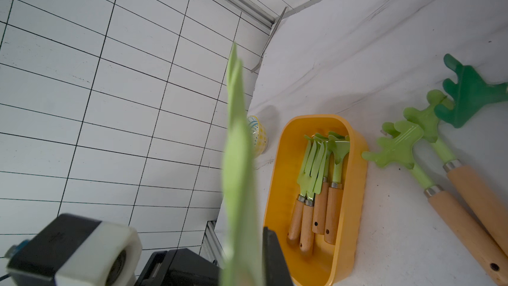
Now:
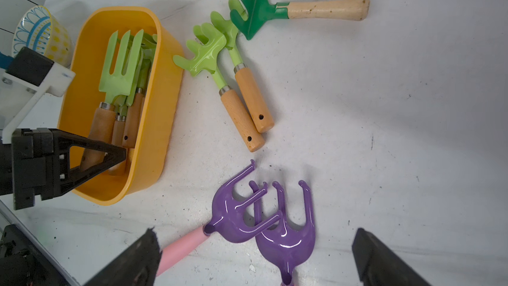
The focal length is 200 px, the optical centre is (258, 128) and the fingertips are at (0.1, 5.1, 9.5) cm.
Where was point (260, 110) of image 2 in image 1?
out of view
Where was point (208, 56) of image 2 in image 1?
[398, 147]
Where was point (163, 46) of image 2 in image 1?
[355, 148]
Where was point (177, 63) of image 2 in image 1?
[364, 158]
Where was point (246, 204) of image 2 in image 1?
out of view
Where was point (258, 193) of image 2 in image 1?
out of view
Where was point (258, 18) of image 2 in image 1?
[470, 102]
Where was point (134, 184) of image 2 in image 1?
[334, 280]
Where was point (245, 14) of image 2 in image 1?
[451, 102]
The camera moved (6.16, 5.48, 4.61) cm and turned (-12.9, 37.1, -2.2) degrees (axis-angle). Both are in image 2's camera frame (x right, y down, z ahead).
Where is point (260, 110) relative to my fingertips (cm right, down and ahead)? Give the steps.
Match in image 1: out of view, so can't triangulate
Estimated depth ≈ 24.3 cm
Right of the camera ≈ 0.2 cm
Down from the camera ≈ -2.0 cm
From the fingertips = (right, down, depth) - fingertips = (0.2, -2.0, 24.3) - (0.1, 5.1, 9.5) = (0.1, -7.1, 14.8) cm
If I closed now, would that point be between the fingertips? no
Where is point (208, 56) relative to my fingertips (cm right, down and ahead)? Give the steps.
Match in image 1: (398, 147)
Lens distortion: small, but non-square pixels can throw off triangulation
Estimated depth ≈ 28.3 cm
Right of the camera ≈ -7.1 cm
Down from the camera ≈ -9.5 cm
From the fingertips = (right, down, depth) - fingertips = (-7.1, -9.5, 28.3) - (0.1, 5.1, 9.5) = (-7.2, -14.6, 18.8) cm
If I closed now, would that point be between the fingertips? no
